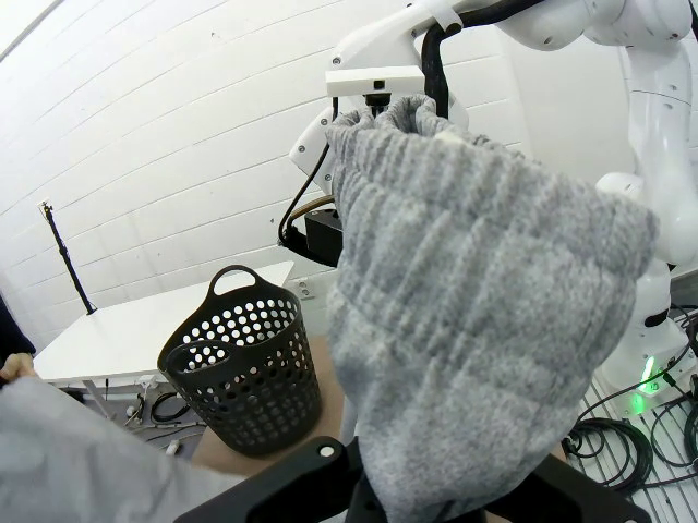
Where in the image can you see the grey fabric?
(469, 327)

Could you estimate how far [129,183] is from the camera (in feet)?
5.644

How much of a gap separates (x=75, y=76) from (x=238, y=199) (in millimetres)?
1143

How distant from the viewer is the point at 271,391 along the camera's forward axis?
535 mm

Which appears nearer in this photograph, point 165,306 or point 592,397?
point 592,397

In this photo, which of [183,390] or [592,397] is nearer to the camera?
[183,390]

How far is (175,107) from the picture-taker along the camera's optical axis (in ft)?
5.148

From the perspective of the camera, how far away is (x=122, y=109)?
157.9 cm

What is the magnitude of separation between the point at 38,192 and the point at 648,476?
2.765 m

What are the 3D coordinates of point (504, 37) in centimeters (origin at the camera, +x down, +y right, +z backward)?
(-93.0, 63.3, -132.4)

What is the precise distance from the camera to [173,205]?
5.731ft

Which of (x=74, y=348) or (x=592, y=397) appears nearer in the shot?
(x=592, y=397)

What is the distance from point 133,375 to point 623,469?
1.142m

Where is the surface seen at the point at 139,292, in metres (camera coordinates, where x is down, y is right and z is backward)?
(0.144, -1.155, -1.965)

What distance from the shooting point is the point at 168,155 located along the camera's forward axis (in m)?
1.656

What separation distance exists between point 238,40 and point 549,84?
1331 mm

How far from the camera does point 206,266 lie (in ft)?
6.080

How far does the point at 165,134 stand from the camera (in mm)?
1620
